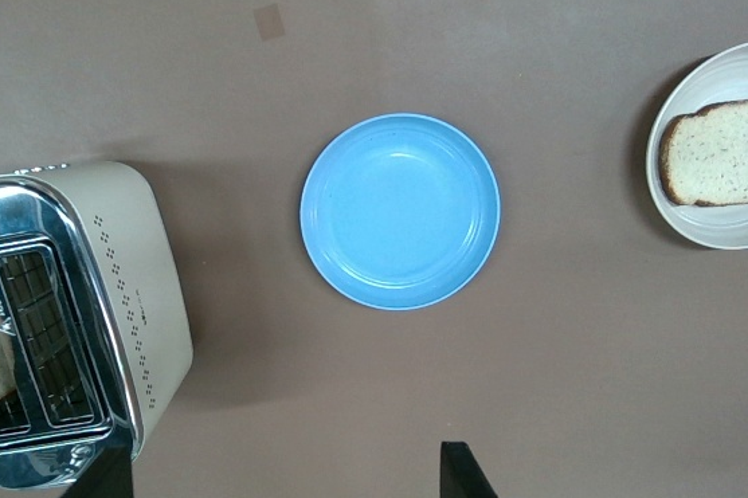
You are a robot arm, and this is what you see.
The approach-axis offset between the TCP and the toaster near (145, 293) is 29.3 centimeters.
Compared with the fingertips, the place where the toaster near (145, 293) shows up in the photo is higher.
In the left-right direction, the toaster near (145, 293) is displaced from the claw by 14.5 centimeters to the left.
